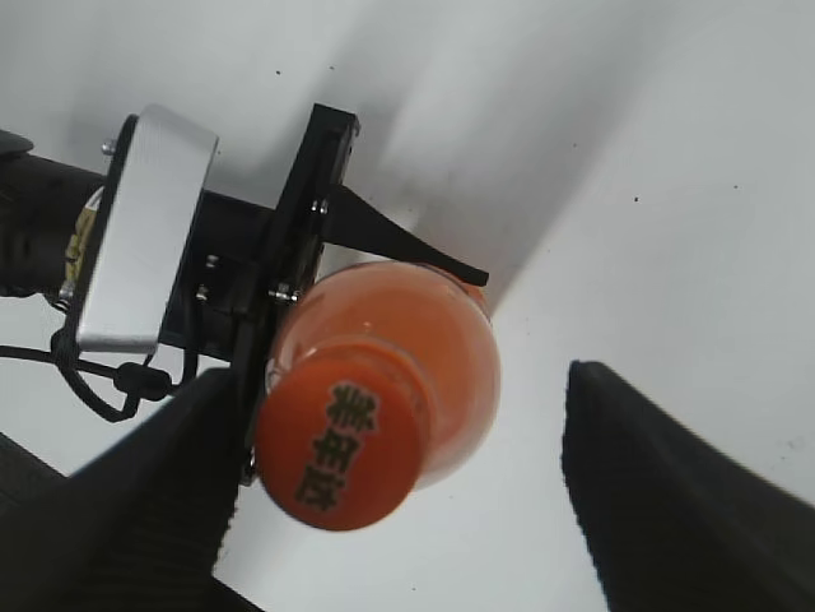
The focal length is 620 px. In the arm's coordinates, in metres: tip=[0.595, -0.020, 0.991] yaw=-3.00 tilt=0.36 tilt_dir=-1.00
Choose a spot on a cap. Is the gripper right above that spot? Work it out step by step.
Cap: pixel (341, 437)
Going straight down, the gripper lands at: (404, 413)
Error right in the picture ≈ -0.007 m
Error up in the picture ≈ 0.003 m
Picture right, in the arm's axes = (cos(yaw), sin(yaw)) = (cos(-3.00), sin(-3.00)) = (-0.990, -0.141)
Picture up, in the arm's axes = (-sin(yaw), cos(yaw)) = (0.141, -0.990)
Move = error right × picture right + error up × picture up = -0.007 × (-0.990, -0.141) + 0.003 × (0.141, -0.990) = (0.007, -0.002) m
New position = tip + move = (0.595, -0.020) + (0.007, -0.002) = (0.602, -0.022) m
Distance to move = √(0.007² + (-0.002)²) = 0.007 m
Lined up (within 0.02 m)? 0.007 < 0.02, so yes
